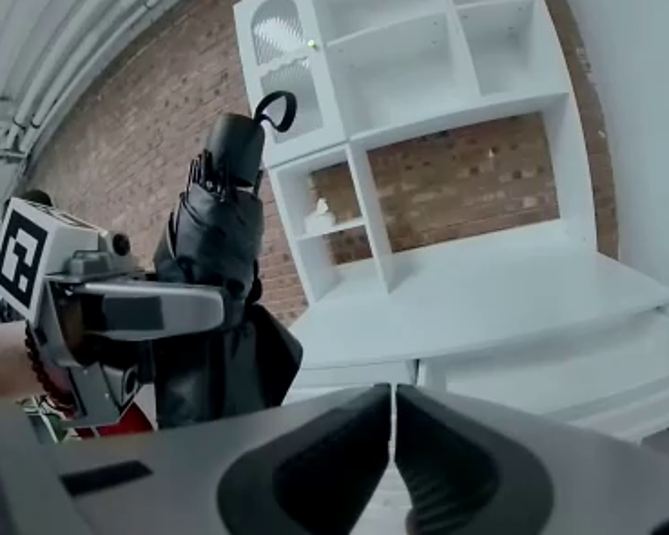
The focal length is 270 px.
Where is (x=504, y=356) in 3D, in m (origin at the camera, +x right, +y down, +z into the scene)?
(0.378, 0.210, 0.530)

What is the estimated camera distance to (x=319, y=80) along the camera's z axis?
0.748 metres

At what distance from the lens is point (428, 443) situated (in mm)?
83

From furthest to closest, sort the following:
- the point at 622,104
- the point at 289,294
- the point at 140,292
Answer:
the point at 289,294
the point at 622,104
the point at 140,292

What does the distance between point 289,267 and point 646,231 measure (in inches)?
60.89

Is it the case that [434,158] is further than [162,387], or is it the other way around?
[434,158]

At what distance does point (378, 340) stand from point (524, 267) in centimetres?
50.5

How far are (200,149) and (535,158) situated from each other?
1.604 metres

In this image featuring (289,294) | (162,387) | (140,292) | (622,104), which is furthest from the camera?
(289,294)

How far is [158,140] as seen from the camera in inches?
56.61

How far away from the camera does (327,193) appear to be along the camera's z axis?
46.40 inches

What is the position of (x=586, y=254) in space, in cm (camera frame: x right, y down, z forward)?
(75.1, -2.9, 60.8)

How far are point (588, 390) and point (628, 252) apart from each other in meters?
0.860

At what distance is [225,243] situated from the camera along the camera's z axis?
0.607 feet

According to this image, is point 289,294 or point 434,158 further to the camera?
point 289,294

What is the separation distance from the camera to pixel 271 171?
90.8 cm

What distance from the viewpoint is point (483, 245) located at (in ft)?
3.041

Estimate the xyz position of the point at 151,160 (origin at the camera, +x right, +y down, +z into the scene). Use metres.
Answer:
(-1.130, -0.618, 1.495)

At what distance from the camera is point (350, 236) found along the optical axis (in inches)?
47.77

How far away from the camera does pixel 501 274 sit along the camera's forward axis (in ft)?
2.337

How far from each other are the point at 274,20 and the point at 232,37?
0.577 m

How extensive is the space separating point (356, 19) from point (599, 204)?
127.1cm

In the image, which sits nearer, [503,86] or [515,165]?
[503,86]
